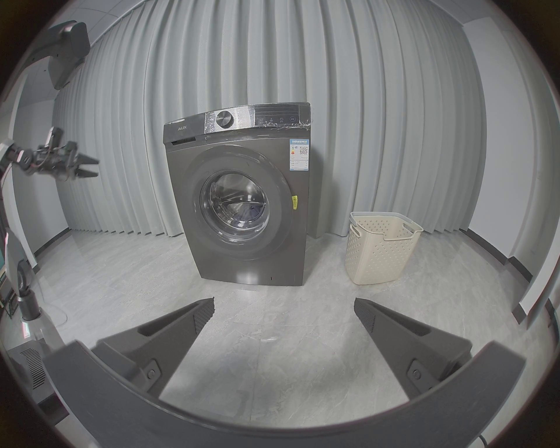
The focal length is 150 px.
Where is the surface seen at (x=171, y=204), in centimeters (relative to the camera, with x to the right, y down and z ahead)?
(-98.3, -17.3, 119.2)

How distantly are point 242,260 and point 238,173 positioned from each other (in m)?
0.408

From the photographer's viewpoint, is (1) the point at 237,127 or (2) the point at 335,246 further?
(2) the point at 335,246

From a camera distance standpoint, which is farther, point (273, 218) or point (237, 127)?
point (273, 218)

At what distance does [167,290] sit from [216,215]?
567mm

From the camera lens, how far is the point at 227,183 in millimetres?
652

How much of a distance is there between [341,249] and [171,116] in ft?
5.442

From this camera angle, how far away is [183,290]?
740 mm

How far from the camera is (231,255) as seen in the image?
2.300ft

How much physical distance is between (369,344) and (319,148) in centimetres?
112.0

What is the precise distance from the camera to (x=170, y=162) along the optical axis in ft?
1.717

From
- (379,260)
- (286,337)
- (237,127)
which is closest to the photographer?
(237,127)

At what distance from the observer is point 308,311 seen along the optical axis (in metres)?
0.649

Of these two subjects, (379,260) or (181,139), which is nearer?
(181,139)

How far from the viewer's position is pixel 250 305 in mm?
683

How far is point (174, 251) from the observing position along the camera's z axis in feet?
3.535

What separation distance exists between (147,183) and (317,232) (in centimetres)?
157.4

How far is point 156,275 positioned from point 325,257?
1.170 meters

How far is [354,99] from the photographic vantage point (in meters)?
0.771

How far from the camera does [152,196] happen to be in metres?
1.143

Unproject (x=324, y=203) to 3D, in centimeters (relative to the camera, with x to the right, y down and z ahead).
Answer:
(33.5, -15.6, 112.2)

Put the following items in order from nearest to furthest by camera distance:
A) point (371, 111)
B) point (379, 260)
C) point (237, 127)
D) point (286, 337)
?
point (237, 127), point (286, 337), point (379, 260), point (371, 111)

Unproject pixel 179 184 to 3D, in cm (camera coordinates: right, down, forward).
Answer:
(-43.4, -17.1, 56.6)
